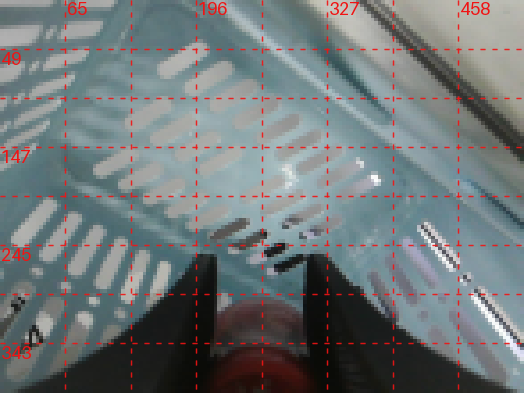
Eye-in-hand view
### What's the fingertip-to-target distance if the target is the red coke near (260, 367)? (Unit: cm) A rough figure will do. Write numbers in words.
three centimetres

